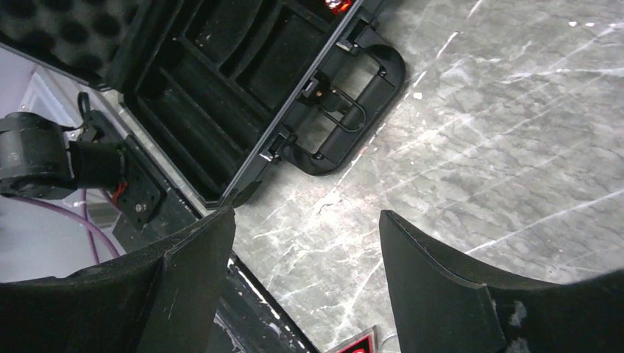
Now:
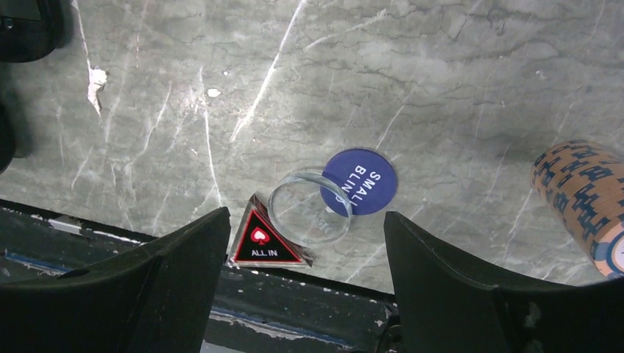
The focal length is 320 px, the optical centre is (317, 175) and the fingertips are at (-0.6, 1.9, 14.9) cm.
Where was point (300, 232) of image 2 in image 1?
out of view
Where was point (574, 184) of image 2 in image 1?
out of view
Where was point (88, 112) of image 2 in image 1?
[308, 209]
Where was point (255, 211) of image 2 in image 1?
[370, 337]
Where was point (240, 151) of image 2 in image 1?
[387, 294]
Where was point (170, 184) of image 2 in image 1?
[321, 280]
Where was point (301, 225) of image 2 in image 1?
out of view
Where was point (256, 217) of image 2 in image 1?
[367, 341]
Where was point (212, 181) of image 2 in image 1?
[352, 297]
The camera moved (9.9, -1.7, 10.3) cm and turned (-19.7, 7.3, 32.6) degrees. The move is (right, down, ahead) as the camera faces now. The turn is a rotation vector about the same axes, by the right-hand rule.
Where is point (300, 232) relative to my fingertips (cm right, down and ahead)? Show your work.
Same point in image 1: out of view, so can't triangulate
Depth ≈ 22.8 cm
Right of the camera = (x - centre x) * depth / focal length = (300 - 317) * 22.8 / 320 = -1.2 cm
Down from the camera = (y - centre y) * depth / focal length = (232 - 175) * 22.8 / 320 = 4.1 cm
From the fingertips = (right, down, depth) - fingertips = (-1.2, 4.1, 22.8) - (-0.6, 1.9, 14.9) = (-0.6, 2.2, 7.9) cm
Is that point where the fingertips would close? no
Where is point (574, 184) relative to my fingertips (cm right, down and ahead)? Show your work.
Same point in image 1: out of view, so can't triangulate
Depth ≈ 15.1 cm
Right of the camera ≈ 12.3 cm
Down from the camera ≈ 0.4 cm
From the fingertips = (right, down, depth) - fingertips = (12.3, 0.4, 15.1) - (-0.6, 1.9, 14.9) = (12.9, -1.5, 0.2) cm
Is that point where the fingertips would close? no
